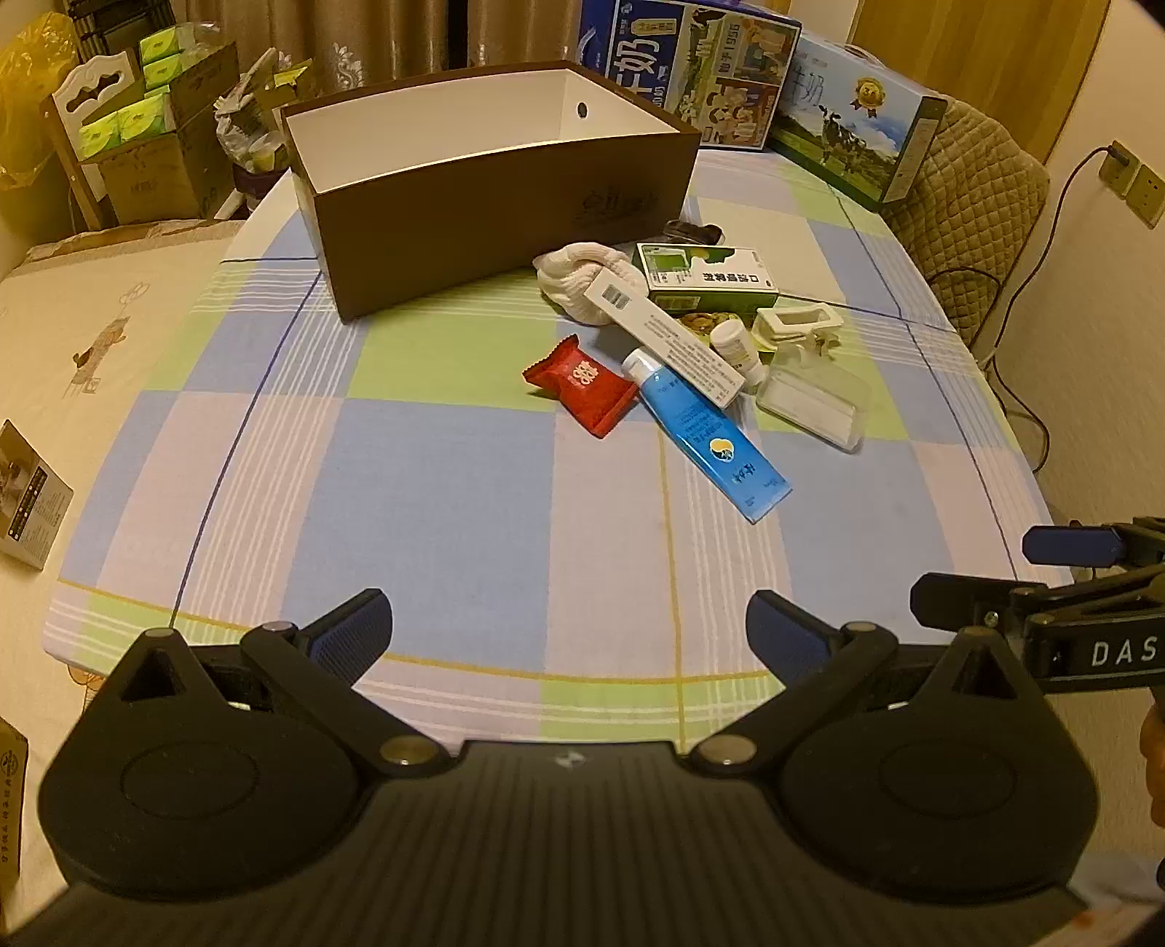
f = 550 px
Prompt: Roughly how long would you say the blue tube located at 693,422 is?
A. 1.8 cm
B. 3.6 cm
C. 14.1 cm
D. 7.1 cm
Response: C. 14.1 cm

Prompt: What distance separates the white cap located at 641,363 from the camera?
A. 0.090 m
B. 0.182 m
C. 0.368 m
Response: C. 0.368 m

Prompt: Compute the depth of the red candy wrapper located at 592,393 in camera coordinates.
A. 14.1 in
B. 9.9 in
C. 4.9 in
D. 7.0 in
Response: A. 14.1 in

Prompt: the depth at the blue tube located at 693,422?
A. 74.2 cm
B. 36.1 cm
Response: B. 36.1 cm

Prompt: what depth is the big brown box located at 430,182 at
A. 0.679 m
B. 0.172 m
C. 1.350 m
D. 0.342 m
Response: D. 0.342 m

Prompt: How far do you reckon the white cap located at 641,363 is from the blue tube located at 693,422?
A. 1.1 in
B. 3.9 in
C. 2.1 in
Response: C. 2.1 in

